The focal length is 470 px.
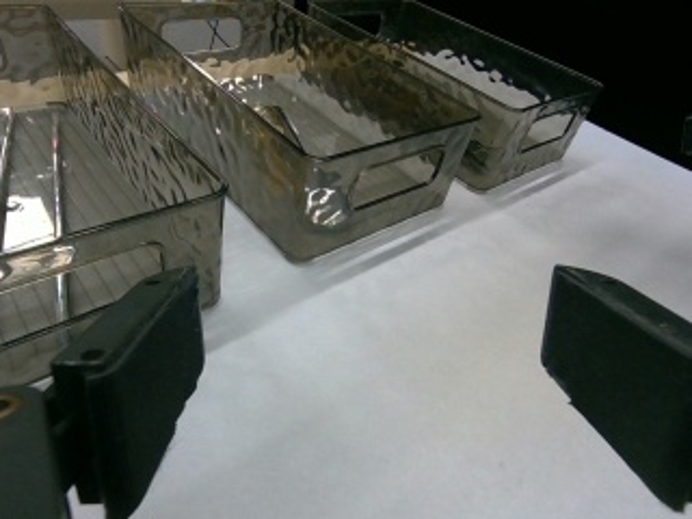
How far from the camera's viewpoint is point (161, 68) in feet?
1.12

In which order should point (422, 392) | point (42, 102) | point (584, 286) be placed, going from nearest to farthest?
point (584, 286), point (422, 392), point (42, 102)

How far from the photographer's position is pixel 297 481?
7.71 inches

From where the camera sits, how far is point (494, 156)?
1.237 ft

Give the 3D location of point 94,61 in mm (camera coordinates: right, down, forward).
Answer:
(-157, -124, 288)

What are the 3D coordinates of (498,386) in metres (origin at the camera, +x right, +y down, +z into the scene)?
(0.082, 0.068, 0.253)

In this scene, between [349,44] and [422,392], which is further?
[349,44]

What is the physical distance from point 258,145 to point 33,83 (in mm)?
221

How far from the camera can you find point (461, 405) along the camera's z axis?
0.786ft

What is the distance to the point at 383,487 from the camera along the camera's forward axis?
201 millimetres

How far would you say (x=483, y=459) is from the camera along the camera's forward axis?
0.22m

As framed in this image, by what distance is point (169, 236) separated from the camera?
7.95 inches

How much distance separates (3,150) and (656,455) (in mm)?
390

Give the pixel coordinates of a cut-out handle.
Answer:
(42,293)

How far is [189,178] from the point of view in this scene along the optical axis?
0.24 metres

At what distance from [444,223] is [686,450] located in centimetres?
29.7

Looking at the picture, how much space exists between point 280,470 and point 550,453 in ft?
0.43
